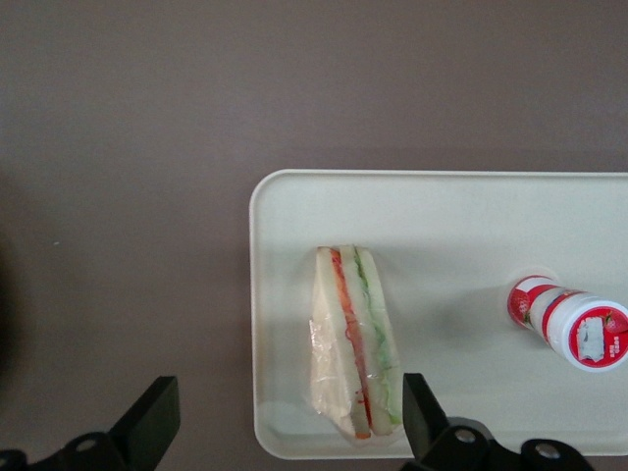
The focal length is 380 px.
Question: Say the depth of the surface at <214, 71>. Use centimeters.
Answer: 31.5 centimeters

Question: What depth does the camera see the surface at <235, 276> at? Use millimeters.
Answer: 338 millimeters

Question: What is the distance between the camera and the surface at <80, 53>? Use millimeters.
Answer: 311 millimeters

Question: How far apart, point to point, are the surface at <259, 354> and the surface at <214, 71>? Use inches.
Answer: 9.8 inches

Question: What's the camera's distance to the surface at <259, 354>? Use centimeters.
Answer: 34.3 centimeters

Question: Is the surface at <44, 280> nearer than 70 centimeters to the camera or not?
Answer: Yes

